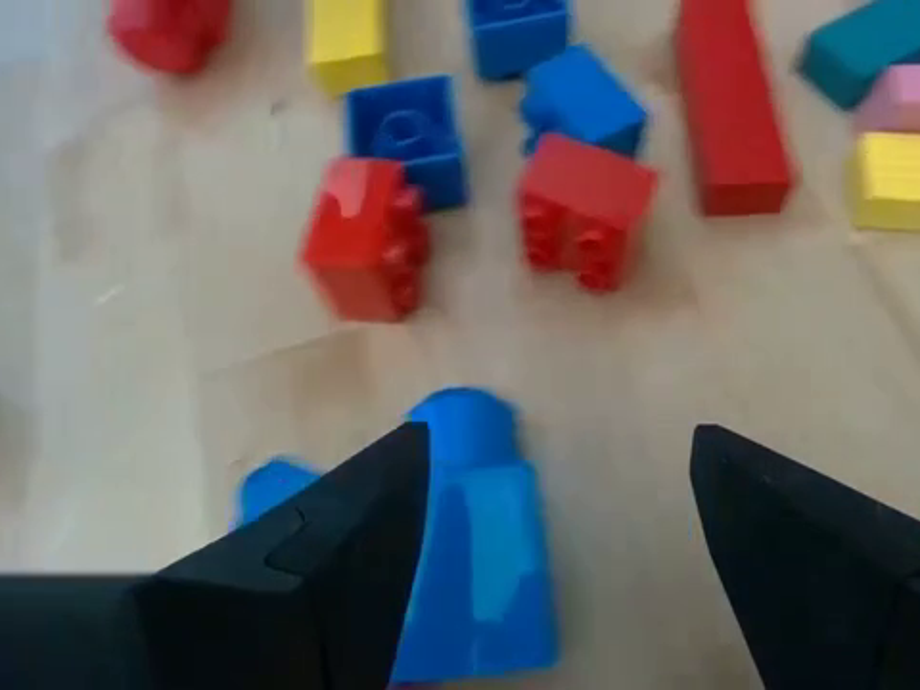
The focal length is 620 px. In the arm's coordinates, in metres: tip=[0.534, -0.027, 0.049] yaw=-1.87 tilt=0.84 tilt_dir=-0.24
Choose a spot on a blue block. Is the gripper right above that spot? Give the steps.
Blue block: pixel (476, 528)
Spot straight below the gripper: (565, 520)
Error right in the image ≈ -0.017 m
Error up in the image ≈ -0.008 m
Image right, in the arm's axes = (cos(yaw), sin(yaw)) = (cos(-1.87), sin(-1.87)) = (-0.295, -0.956)
Image up, in the arm's axes = (-sin(yaw), cos(yaw)) = (0.956, -0.295)
Move = error right × image right + error up × image up = -0.017 × (-0.295, -0.956) + (-0.008) × (0.956, -0.295) = (-0.003, 0.019) m
New position = tip + move = (0.534, -0.027) + (-0.003, 0.019) = (0.531, -0.008) m
Distance to move = √((-0.003)² + 0.019²) = 0.019 m
Lined up (within 0.02 m)? 0.019 < 0.02, so yes
